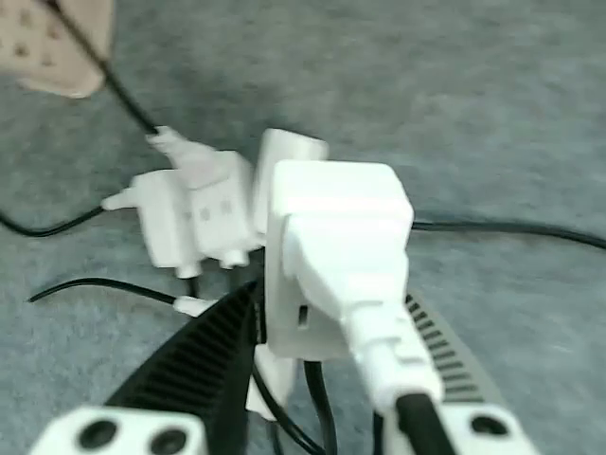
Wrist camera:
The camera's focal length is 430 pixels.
the white outlet block seen at <194, 219> further than 100 mm from cam
Yes or no?
=> yes
Distance from camera: which is greater, the spot at pixel <89, 226> or the spot at pixel <424, 239>?
=> the spot at pixel <89, 226>
Along the viewing direction, how far away is the spot at pixel <319, 51>?
=> 213 mm
How far does the spot at pixel <87, 245> lie from the point of view of this shot?
=> 261 mm
Q: distance between the spot at pixel <58, 59> and the white outlet block seen at <194, 219>?
=> 119 mm
the depth at the spot at pixel <58, 59>?
=> 231 mm
